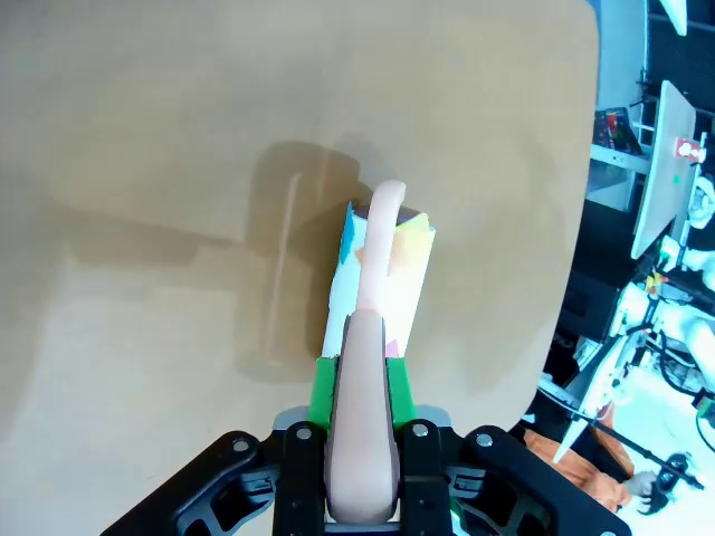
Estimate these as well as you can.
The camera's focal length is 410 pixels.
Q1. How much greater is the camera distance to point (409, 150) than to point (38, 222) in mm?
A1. It's 109 millimetres deeper.

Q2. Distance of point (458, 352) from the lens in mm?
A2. Around 358 millimetres.

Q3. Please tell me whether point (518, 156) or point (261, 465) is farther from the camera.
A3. Point (518, 156) is farther.

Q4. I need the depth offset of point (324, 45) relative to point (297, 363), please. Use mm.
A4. Something like -63 millimetres.

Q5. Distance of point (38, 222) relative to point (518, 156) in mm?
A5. Approximately 330 millimetres.

